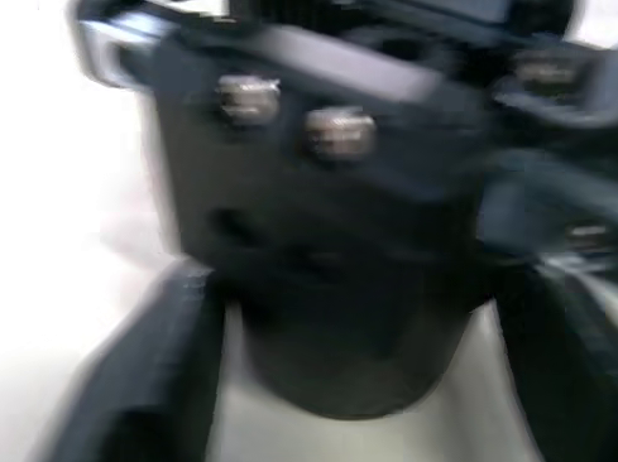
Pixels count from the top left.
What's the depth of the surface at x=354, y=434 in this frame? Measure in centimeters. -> Estimated at 9.0 centimeters.
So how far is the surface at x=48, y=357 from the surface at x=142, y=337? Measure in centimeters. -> ~4.3 centimeters
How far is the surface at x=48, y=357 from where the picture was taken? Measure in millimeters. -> It's about 97 millimeters away.
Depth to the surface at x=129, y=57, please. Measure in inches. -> Depth: 2.7 inches.
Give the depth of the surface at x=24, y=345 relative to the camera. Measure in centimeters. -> Maybe 9.9 centimeters.
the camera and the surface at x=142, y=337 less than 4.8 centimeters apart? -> no
